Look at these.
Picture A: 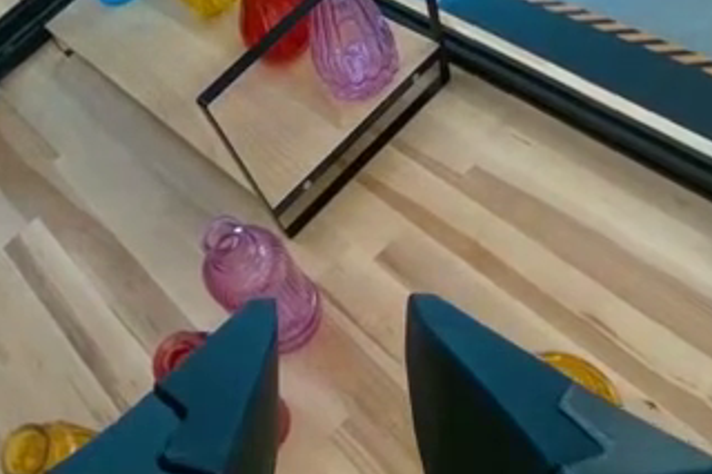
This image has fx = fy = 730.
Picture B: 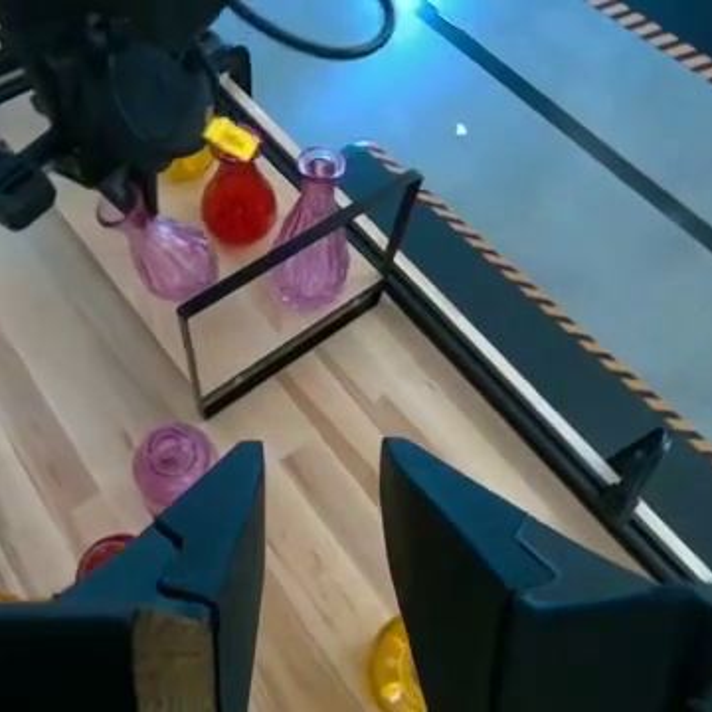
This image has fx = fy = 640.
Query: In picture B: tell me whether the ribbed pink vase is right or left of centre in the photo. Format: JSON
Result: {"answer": "left"}
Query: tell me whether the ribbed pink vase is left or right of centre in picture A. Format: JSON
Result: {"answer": "left"}
